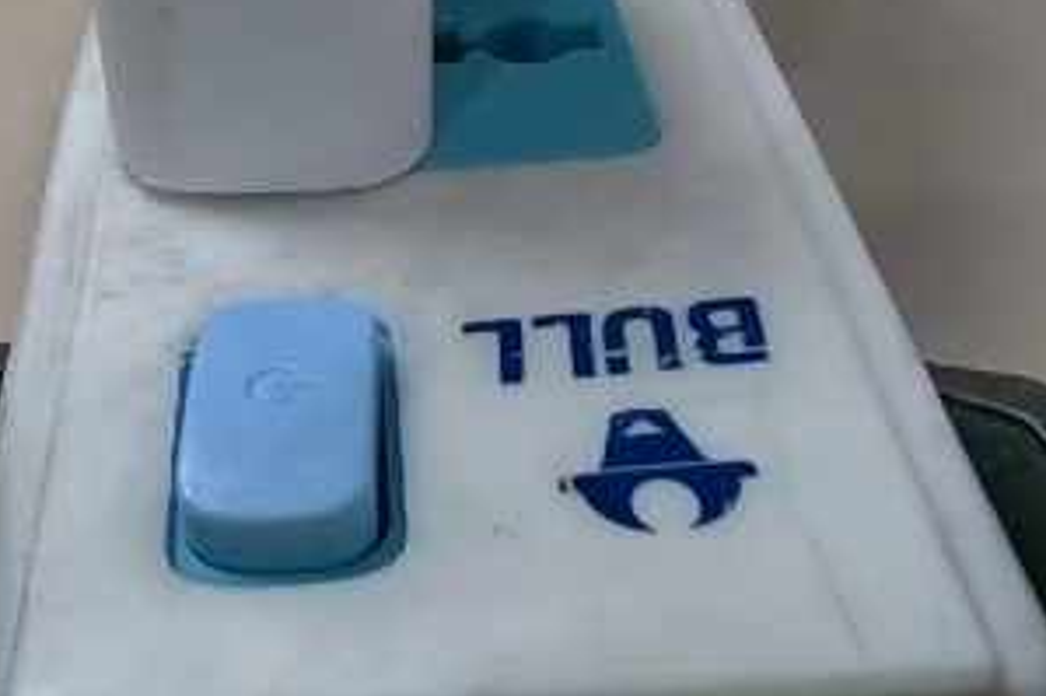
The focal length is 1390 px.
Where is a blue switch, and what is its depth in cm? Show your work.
Location: (288, 396)
Endpoints: (179, 434), (389, 441)
Span in pixels = sqrt((389 - 179)^2 + (441 - 434)^2) = 210 px
Actual span ≈ 1.1 cm
Distance = focal length * actual span / span in pixels = 1390 * 1.1 / 210 = 7.3 cm
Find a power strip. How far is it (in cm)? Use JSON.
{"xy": [697, 645], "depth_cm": 6.6}
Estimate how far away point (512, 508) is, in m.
0.072
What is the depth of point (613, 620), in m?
0.067
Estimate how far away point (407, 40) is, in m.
0.088
